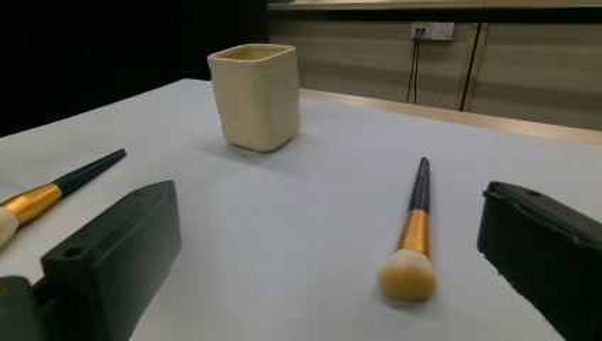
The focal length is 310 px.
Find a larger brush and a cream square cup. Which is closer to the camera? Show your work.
Larger brush: pixel (41, 195), depth: about 29.0 cm
Cream square cup: pixel (254, 95), depth: about 32.5 cm
Comparison: 29.0 < 32.5
Closer to the camera: larger brush
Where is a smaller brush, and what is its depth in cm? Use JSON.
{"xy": [415, 228], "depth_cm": 22.6}
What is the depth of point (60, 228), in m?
0.273
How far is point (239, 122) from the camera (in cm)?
35.5
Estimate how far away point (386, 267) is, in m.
0.194
